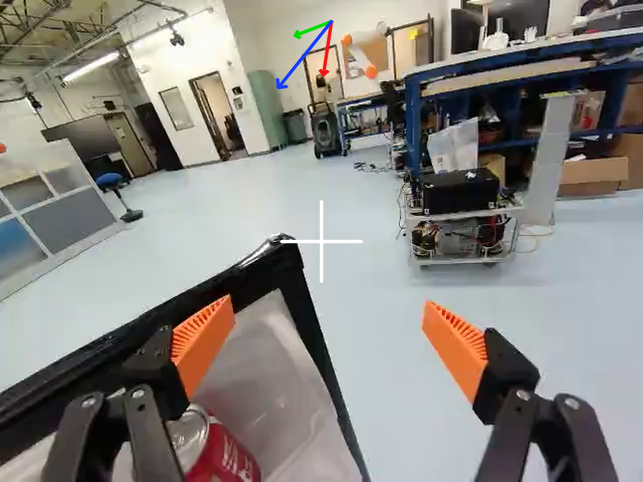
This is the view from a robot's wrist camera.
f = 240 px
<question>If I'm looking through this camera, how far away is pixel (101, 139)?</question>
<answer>19.3 ft.</answer>
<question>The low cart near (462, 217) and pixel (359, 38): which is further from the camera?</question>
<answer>Pixel (359, 38).</answer>
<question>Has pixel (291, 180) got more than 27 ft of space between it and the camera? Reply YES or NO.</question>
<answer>NO.</answer>
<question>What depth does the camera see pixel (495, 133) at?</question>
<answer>5.8 ft.</answer>
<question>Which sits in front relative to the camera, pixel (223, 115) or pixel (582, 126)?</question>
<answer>Pixel (582, 126).</answer>
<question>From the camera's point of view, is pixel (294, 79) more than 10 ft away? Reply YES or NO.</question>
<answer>YES.</answer>
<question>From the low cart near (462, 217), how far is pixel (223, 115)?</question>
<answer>23.2 ft.</answer>
